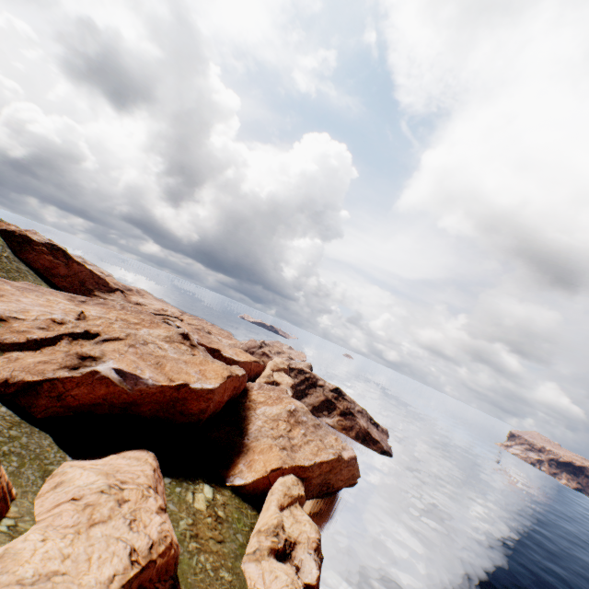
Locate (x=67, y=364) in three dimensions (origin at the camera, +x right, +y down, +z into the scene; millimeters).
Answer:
(-23278, 7224, 30219)

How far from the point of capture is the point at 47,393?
28.1 metres

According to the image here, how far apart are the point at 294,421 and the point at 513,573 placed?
43.0 metres

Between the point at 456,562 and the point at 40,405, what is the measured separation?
60.2 m

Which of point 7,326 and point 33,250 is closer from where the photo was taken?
point 7,326

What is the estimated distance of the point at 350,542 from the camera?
129ft

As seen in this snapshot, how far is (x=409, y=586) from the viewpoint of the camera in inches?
1426

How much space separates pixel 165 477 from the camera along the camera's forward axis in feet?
102

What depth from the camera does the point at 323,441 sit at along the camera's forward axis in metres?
51.2

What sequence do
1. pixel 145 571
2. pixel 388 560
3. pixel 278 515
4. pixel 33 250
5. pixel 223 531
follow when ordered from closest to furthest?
pixel 145 571 < pixel 223 531 < pixel 278 515 < pixel 388 560 < pixel 33 250

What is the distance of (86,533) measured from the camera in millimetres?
18047

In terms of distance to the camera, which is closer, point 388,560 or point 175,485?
point 175,485

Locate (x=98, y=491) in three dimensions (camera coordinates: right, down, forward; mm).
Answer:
(-13852, 13982, 20859)

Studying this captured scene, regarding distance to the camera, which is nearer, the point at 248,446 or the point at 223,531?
the point at 223,531

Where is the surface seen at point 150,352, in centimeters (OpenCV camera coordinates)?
(-2129, 864, 4353)

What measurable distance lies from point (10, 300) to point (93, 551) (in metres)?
37.7

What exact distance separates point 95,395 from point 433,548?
53.8 metres

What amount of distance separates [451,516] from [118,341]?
70.2 m

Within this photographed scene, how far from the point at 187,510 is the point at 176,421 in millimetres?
14503

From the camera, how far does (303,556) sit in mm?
30141

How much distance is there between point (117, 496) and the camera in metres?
21.4

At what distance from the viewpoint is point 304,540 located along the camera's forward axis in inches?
1242

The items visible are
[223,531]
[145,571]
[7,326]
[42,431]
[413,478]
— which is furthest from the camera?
[413,478]
